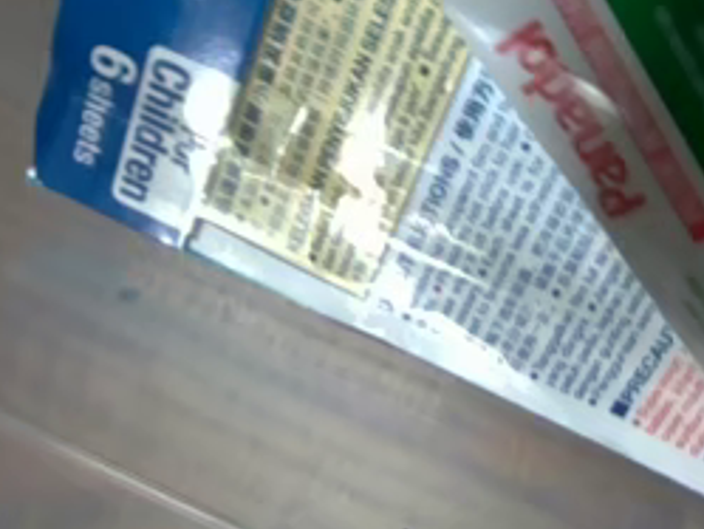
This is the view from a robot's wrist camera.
Estimate how far from the lens the surface at (295, 309) is.
1) 91 millimetres
2) 46 millimetres
3) 181 millimetres
Answer: 3) 181 millimetres
Which is closer to the camera if you compare the surface at (564, 439) and the surface at (524, 216)?
1) the surface at (564, 439)
2) the surface at (524, 216)
Answer: 2) the surface at (524, 216)
Depth reading at the surface at (1, 162)?
1) 338 millimetres
2) 186 millimetres
3) 616 millimetres
4) 102 millimetres
Answer: 2) 186 millimetres
